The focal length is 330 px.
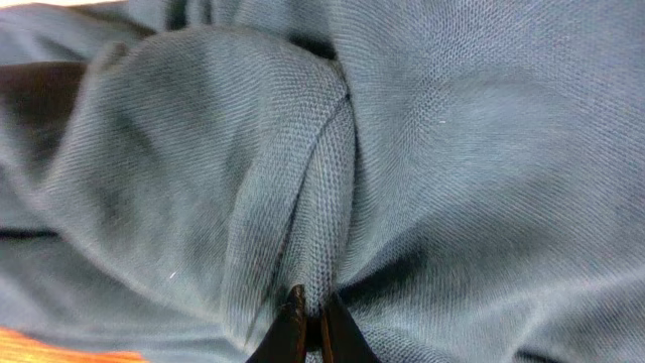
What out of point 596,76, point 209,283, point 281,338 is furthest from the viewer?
point 209,283

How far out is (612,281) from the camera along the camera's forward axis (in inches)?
3.93

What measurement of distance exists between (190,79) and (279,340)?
87mm

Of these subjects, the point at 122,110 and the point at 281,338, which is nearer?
the point at 281,338

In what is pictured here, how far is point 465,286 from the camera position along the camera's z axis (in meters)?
0.10

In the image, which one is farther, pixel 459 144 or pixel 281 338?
pixel 459 144

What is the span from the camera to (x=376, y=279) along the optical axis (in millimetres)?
108

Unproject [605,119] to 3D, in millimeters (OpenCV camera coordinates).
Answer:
(82, -18, 93)

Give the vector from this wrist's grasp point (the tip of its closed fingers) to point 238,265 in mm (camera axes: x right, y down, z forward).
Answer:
(-25, -8, 7)

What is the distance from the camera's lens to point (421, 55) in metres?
0.10

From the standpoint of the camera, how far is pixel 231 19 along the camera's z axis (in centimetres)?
11.5

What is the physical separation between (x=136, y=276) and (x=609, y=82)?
16.4 cm

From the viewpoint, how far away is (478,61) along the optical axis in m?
0.10

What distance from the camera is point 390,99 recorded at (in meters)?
0.10

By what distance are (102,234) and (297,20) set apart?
0.331 feet

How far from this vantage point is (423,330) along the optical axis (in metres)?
0.10

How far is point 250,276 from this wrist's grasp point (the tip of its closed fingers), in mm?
22

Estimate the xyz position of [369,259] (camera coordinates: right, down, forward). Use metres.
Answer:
(0.017, 0.026, 0.108)

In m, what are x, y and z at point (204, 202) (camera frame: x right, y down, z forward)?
(-0.040, 0.007, 0.115)

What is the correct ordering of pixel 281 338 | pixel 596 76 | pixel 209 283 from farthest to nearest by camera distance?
1. pixel 209 283
2. pixel 596 76
3. pixel 281 338

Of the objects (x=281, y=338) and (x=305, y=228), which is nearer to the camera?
(x=281, y=338)

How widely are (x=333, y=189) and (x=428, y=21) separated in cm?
5.4

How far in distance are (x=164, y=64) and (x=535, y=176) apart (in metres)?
0.12

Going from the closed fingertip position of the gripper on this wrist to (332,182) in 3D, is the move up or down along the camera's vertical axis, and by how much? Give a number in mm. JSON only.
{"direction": "up", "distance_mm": 35}

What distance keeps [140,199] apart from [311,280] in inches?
2.80

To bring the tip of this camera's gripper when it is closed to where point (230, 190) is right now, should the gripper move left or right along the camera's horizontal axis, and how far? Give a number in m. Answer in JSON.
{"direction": "left", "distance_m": 0.030}

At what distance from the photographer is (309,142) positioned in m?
0.09
